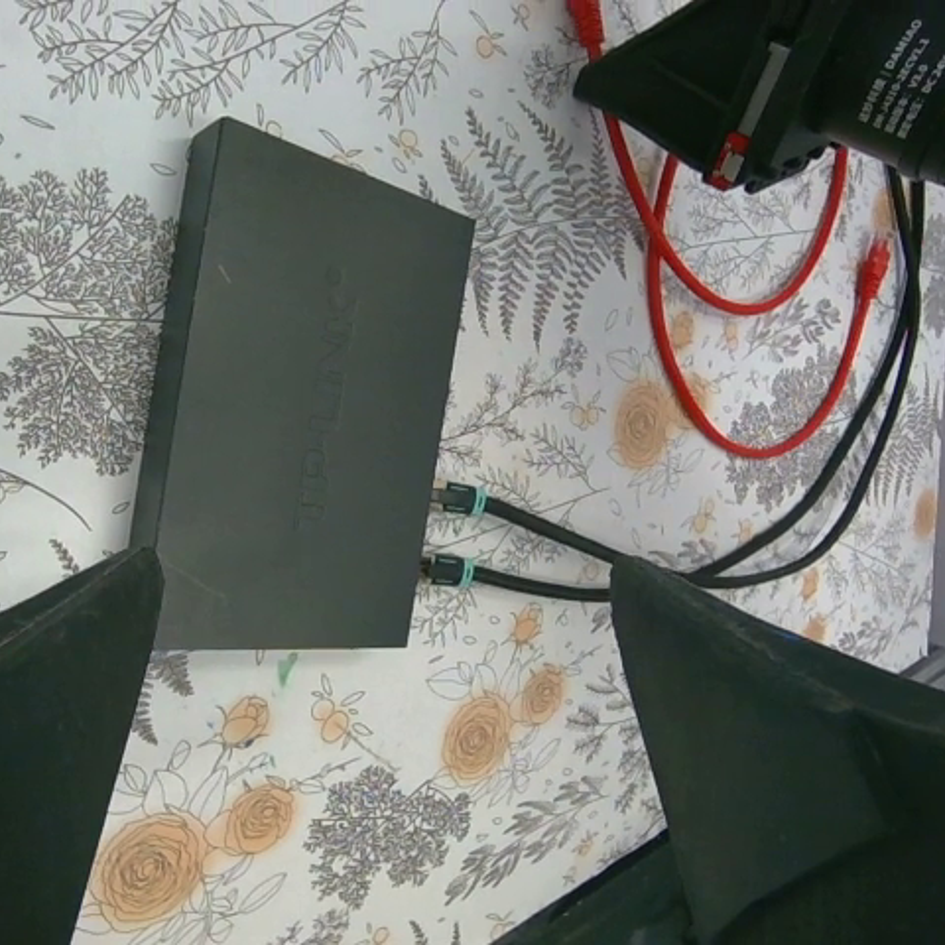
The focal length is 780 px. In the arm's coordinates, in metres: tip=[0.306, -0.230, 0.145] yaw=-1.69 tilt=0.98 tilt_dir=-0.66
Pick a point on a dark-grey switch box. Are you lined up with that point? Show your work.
Dark-grey switch box: pixel (315, 284)
Going straight down, the gripper lands at: (184, 518)
Gap right in the image ≈ 0.044 m
Gap up in the image ≈ 0.072 m
Image right, in the arm's axes = (cos(yaw), sin(yaw)) = (cos(-1.69), sin(-1.69)) = (-0.119, -0.993)
Image up, in the arm's axes = (-sin(yaw), cos(yaw)) = (0.993, -0.119)
Move = gap right × image right + gap up × image up = 0.044 × (-0.119, -0.993) + 0.072 × (0.993, -0.119) = (0.066, -0.052) m
Target = tip + move = (0.306, -0.230) + (0.066, -0.052) = (0.372, -0.282) m
Length of the move = √(0.066² + (-0.052)²) = 0.084 m
Lined up (within 0.02 m)? 0.084 ≥ 0.02, so no
